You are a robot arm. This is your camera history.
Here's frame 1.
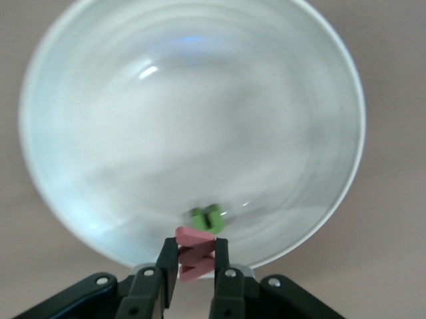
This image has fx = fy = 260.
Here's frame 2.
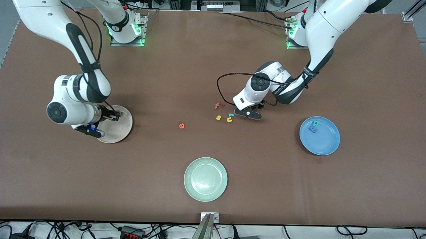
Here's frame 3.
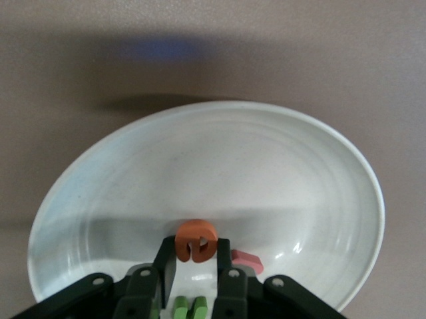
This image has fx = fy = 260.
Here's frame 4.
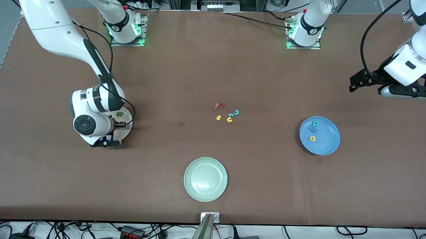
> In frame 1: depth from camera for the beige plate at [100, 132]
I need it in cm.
approx. 16.5 centimeters
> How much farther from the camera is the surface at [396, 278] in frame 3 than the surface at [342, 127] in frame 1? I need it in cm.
6.1 centimeters
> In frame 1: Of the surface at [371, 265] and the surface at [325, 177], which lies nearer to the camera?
the surface at [325, 177]
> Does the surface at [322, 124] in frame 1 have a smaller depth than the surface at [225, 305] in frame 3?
no
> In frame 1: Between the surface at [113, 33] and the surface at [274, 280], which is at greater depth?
the surface at [113, 33]
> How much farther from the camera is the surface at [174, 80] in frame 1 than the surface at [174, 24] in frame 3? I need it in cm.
3.8 centimeters
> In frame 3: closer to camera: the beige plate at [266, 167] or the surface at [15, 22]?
the surface at [15, 22]
